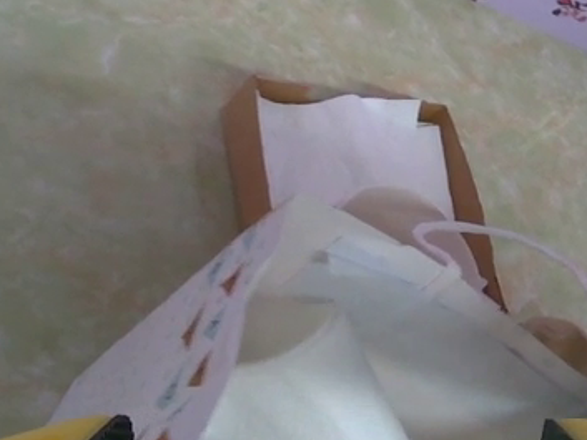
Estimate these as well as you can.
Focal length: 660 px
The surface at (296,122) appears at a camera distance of 21 in.
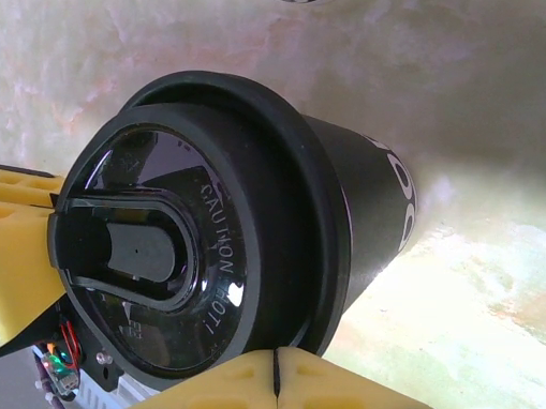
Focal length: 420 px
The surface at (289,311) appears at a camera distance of 4 in.
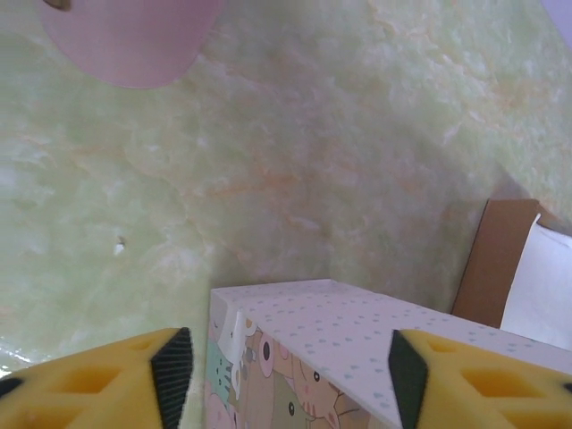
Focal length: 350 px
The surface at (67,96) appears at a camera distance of 9 in.
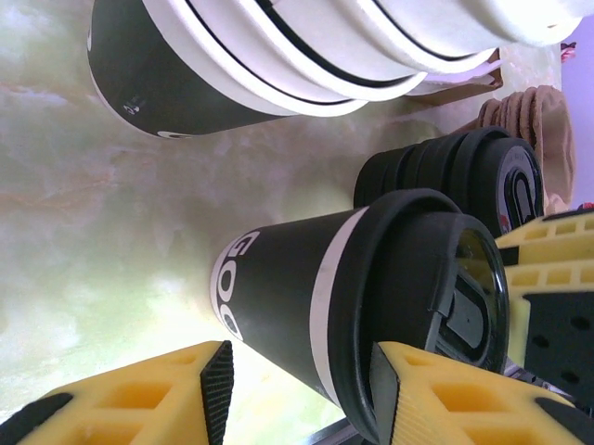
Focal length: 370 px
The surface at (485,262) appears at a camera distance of 5 in.
